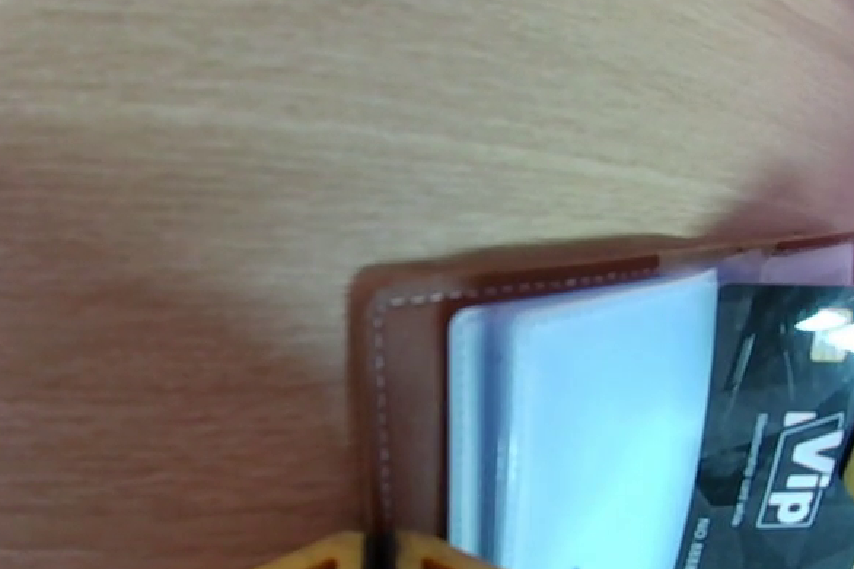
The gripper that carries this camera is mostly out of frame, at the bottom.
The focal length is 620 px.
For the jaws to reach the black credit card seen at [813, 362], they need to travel 8.8 cm right, 1.9 cm up and 1.8 cm forward.
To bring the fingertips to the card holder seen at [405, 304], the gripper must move 0.3 cm right, 3.5 cm up and 1.9 cm forward.
